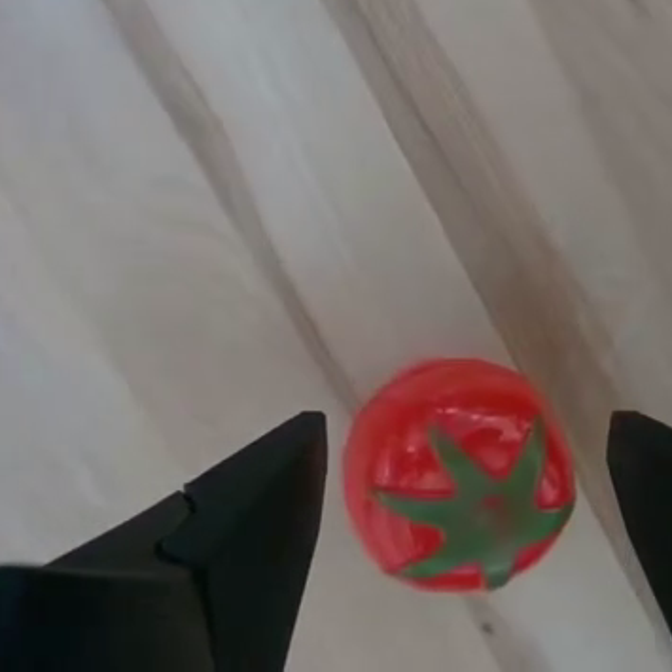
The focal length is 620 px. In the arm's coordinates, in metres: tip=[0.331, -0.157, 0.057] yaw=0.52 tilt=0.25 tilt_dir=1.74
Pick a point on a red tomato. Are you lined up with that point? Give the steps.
Red tomato: at (459, 474)
Where the gripper would land: (459, 419)
Offset right in the image: about 0.000 m
Offset up in the image: about -0.012 m
Image right, in the arm's axes = (cos(yaw), sin(yaw)) = (cos(0.52), sin(0.52)) = (0.868, 0.497)
Image up, in the arm's axes = (-sin(yaw), cos(yaw)) = (-0.497, 0.868)
Move = offset right * image right + offset up * image up = 0.000 * (0.868, 0.497) + (-0.012) * (-0.497, 0.868) = (0.006, -0.010) m
Target = tip + move = (0.331, -0.157) + (0.006, -0.010) = (0.337, -0.167) m
Distance to move = sqrt(0.006^2 + (-0.010)^2) = 0.012 m
Lined up (within 0.02 m)? 0.012 < 0.02, so yes
